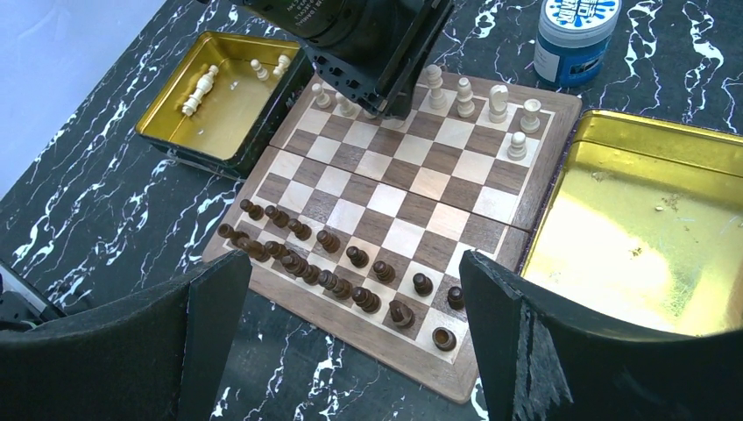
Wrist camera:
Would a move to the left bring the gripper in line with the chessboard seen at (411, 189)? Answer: No.
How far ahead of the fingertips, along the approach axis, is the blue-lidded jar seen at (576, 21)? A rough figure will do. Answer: About 25cm.
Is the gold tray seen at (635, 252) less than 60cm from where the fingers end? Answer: Yes.
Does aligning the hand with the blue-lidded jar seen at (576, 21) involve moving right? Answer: Yes.
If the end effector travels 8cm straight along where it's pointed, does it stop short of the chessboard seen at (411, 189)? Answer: Yes.
